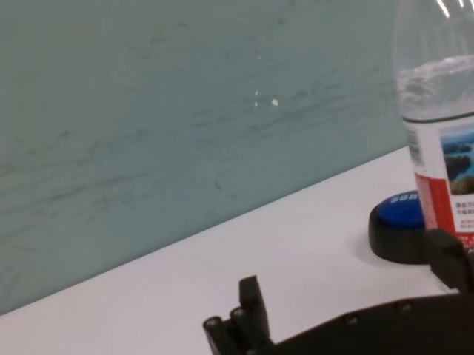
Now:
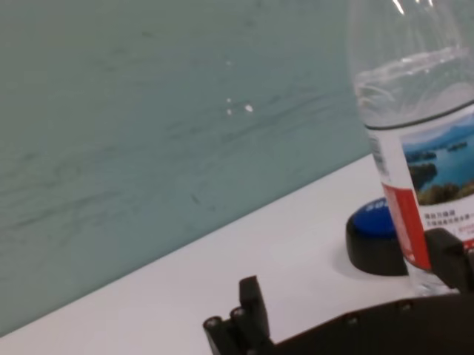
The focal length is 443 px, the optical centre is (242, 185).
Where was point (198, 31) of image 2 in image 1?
[232, 25]
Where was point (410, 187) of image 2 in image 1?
[444, 177]
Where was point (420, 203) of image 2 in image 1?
[452, 193]
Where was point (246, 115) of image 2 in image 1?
[271, 108]
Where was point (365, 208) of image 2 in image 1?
[390, 200]
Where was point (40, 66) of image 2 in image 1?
[82, 48]
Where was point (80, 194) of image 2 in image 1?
[111, 174]
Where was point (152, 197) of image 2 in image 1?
[178, 182]
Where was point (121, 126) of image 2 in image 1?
[154, 112]
